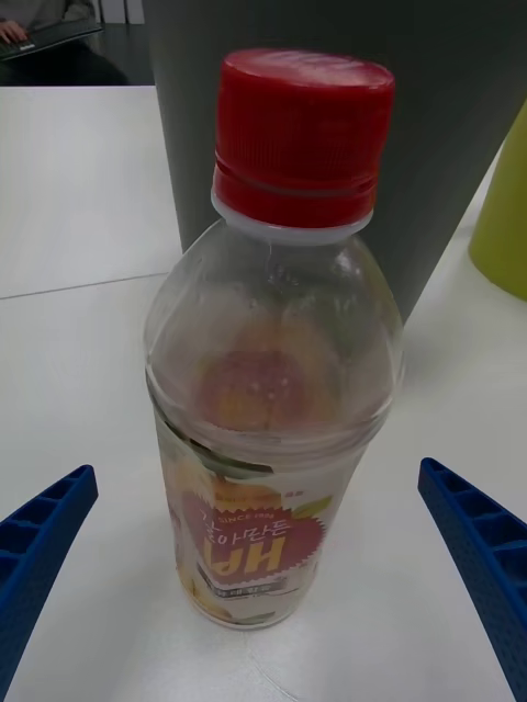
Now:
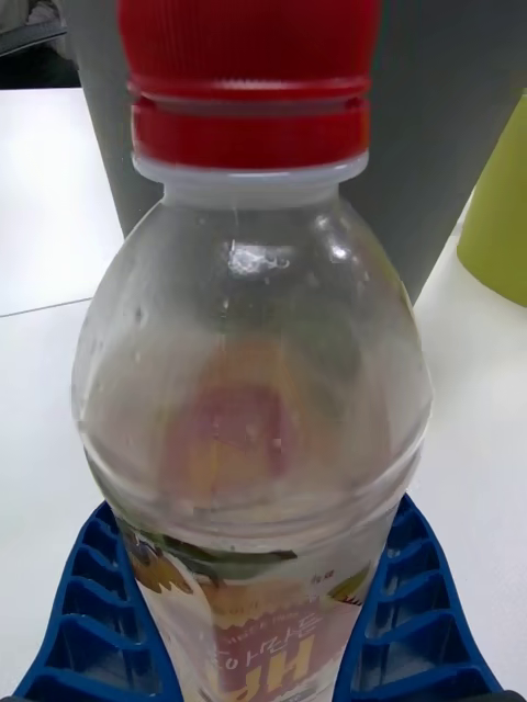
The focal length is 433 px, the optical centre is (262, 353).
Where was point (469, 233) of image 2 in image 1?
[479, 234]
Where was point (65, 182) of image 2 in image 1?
[107, 174]
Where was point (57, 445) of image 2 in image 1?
[108, 398]
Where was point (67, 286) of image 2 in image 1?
[112, 267]
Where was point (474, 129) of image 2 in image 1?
[474, 142]
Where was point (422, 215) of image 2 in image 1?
[429, 210]
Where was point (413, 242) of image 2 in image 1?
[422, 233]
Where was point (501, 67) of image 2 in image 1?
[495, 94]
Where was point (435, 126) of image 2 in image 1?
[441, 138]
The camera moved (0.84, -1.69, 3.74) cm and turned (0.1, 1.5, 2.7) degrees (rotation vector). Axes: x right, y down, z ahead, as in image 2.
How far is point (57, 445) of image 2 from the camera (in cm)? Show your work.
Match in image 1: (108, 398)
Lens distortion: small
Without the rotation = (108, 398) rotated by (-0.1, -1.5, -2.7) degrees = (97, 407)
Shift in x = 97 - 57 = 40 px
Pixels from centre = 97 - 262 = -165 px
Depth = (focal length * move right - pixels from centre * move ahead) / shift = (433 * 0.84 - (-165) * 3.74) / 40 = (363.72 - (-617.1)) / 40 = 980.82 / 40 = 24.5 cm
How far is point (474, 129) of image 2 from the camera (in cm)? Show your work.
Match in image 1: (474, 142)
Lens distortion: small
Without the rotation = (474, 142) rotated by (-0.1, -1.5, -2.7) degrees = (450, 136)
Shift in x = 450 - 474 = -24 px
Pixels from centre = 450 - 262 = 188 px
Depth = (focal length * move right - pixels from centre * move ahead) / shift = (433 * 0.84 - 188 * 3.74) / (-24) = (363.72 - 703.12) / (-24) = -339.4 / (-24) = 14.1 cm
